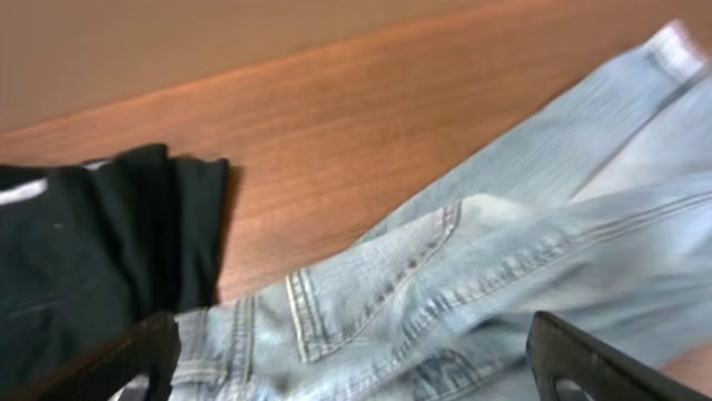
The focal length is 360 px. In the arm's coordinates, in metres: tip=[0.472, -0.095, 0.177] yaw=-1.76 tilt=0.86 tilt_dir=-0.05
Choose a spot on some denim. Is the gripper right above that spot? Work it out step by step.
Denim: at (364, 315)
Where the gripper would land: (395, 342)
Gap right in the picture: about -0.018 m
Gap up in the picture: about 0.017 m
Picture right, in the arm's axes = (cos(yaw), sin(yaw)) = (cos(-1.76), sin(-1.76)) = (-0.188, -0.982)
Picture up, in the arm's axes = (-sin(yaw), cos(yaw)) = (0.982, -0.188)
Move = gap right * picture right + gap up * picture up = -0.018 * (-0.188, -0.982) + 0.017 * (0.982, -0.188) = (0.020, 0.014) m
New position = tip + move = (0.472, -0.095) + (0.020, 0.014) = (0.492, -0.081) m
Distance to move = sqrt(0.020^2 + 0.014^2) = 0.024 m
Lined up (within 0.02 m)? 0.024 >= 0.02, so no
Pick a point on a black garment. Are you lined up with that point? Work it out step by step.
Black garment: at (109, 251)
Where the gripper would land: (395, 342)
Gap right in the picture: about -0.208 m
Gap up in the picture: about 0.062 m
Picture right, in the arm's axes = (cos(yaw), sin(yaw)) = (cos(-1.76), sin(-1.76)) = (-0.188, -0.982)
Picture up, in the arm's axes = (-sin(yaw), cos(yaw)) = (0.982, -0.188)
Move = gap right * picture right + gap up * picture up = -0.208 * (-0.188, -0.982) + 0.062 * (0.982, -0.188) = (0.100, 0.193) m
New position = tip + move = (0.472, -0.095) + (0.100, 0.193) = (0.572, 0.098) m
Distance to move = sqrt(0.100^2 + 0.193^2) = 0.217 m
Lined up (within 0.02 m)? 0.217 >= 0.02, so no
